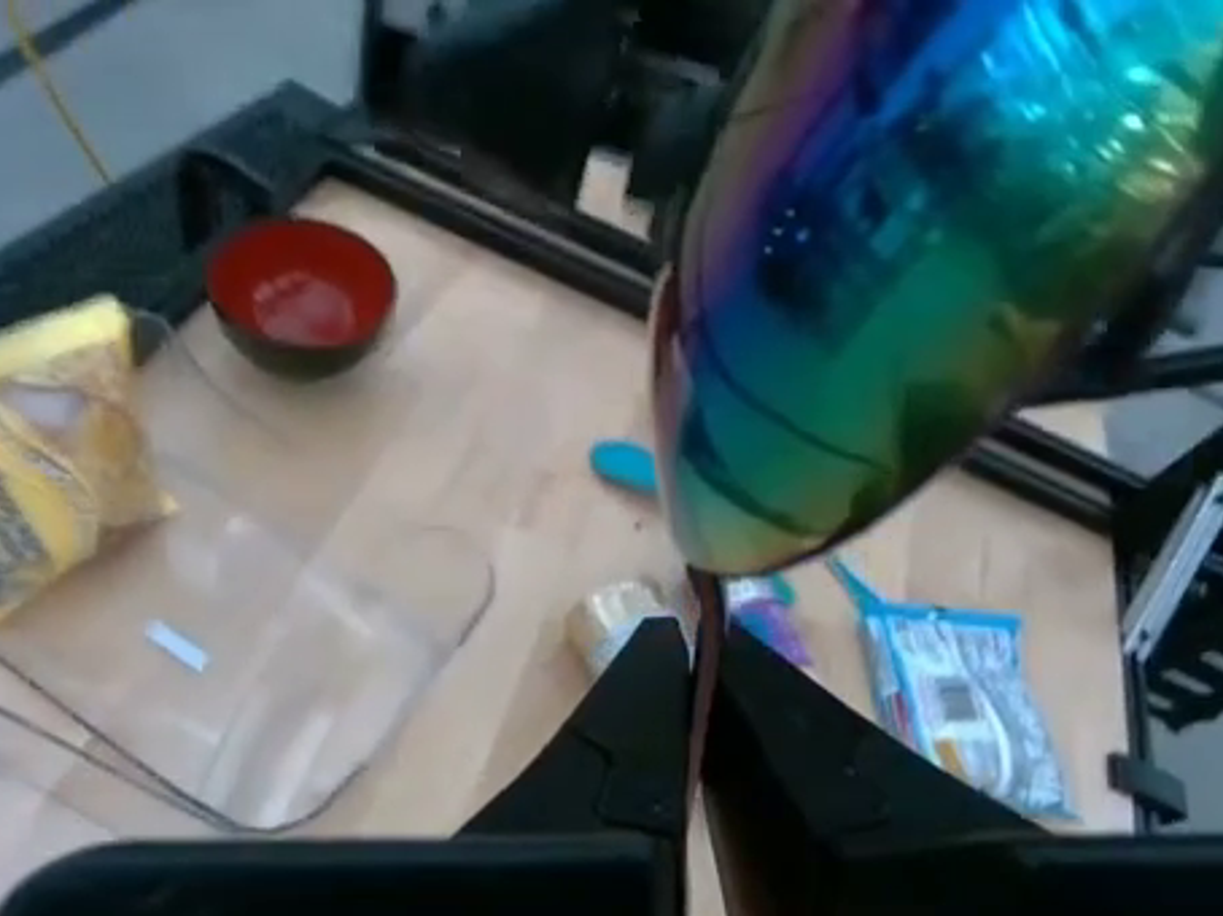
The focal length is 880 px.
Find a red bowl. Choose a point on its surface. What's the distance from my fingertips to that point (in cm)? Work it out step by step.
Where the fingertips would meet: pixel (678, 647), depth ≈ 11.0 cm
Red bowl: pixel (300, 278), depth ≈ 57.5 cm
Ahead = object depth - fingertip depth = 57.5 - 11.0 = 46.5 cm
Right of the fingertips ≈ -20.6 cm
Down from the fingertips ≈ -16.1 cm
Total distance = sqrt(ahead^2 + right^2 + down^2) = sqrt(46.5^2 + (-20.6)^2 + (-16.1)^2) = 53.3 cm
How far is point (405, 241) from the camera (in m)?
0.679
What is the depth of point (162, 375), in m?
0.549
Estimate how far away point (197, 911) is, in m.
0.036
